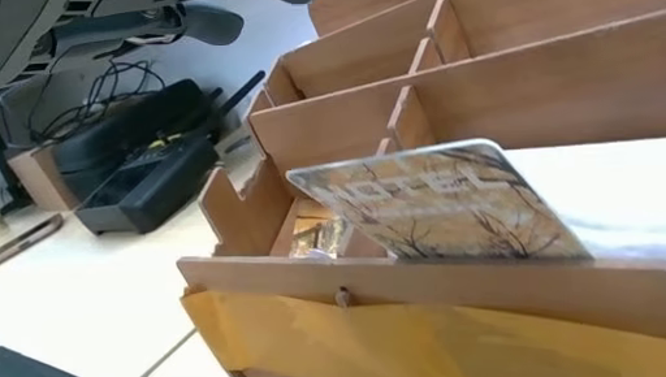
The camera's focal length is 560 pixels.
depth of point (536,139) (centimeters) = 19.7
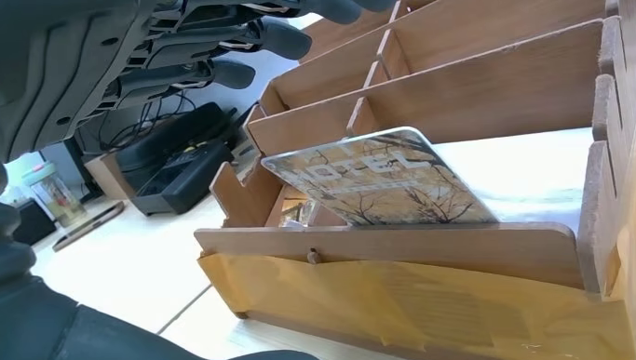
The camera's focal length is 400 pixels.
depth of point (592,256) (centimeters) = 10.0
